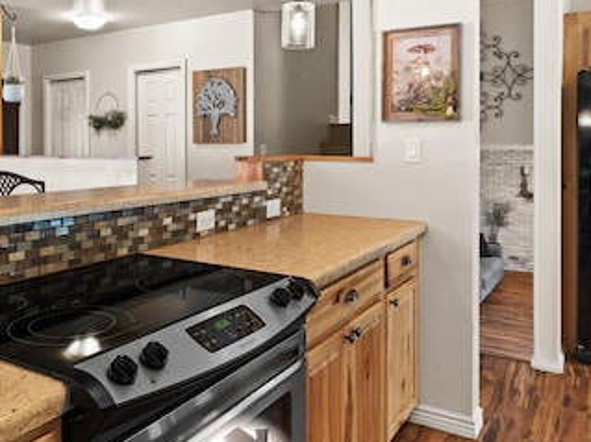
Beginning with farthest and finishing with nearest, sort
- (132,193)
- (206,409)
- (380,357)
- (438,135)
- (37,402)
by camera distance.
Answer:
1. (438,135)
2. (380,357)
3. (132,193)
4. (206,409)
5. (37,402)

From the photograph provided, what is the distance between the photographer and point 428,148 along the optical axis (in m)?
2.61

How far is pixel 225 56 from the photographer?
5.09 meters

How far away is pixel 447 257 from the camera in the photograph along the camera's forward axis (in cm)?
264

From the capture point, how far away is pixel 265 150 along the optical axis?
16.9 feet

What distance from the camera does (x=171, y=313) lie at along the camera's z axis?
125 cm

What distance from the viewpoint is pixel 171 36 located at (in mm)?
5383

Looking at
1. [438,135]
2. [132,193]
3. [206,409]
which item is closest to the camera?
[206,409]

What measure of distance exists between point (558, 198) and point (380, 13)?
1562 mm

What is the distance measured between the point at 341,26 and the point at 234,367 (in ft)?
13.8

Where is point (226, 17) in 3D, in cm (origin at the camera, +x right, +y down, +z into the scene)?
(-63, -186, 503)

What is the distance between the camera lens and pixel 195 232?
2114mm

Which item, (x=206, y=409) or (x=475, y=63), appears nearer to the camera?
(x=206, y=409)

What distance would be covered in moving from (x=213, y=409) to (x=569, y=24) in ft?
10.8

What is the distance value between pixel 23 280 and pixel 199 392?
0.62 metres

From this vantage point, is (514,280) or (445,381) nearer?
(445,381)

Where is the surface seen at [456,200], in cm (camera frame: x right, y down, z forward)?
(69, -10, 258)

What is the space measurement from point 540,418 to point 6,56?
20.6 ft

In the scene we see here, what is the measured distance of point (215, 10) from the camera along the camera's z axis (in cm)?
488

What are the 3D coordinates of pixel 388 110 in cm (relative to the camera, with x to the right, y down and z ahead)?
(42, -52, 267)

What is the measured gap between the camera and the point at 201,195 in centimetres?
200

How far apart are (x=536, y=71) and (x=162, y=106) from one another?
3.51 meters

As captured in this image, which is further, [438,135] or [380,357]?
[438,135]
